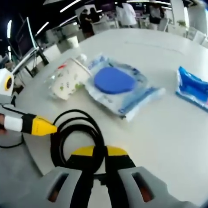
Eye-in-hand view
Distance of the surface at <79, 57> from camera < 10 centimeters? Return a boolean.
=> False
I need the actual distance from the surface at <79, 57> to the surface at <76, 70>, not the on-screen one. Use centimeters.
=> The distance is about 14.8 centimeters.
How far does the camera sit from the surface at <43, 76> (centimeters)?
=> It's 37.9 centimeters away.
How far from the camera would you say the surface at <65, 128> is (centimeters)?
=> Maybe 15.6 centimeters.
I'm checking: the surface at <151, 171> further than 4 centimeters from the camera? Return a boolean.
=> True
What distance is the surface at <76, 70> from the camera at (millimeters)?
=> Somewhere near 163 millimeters.
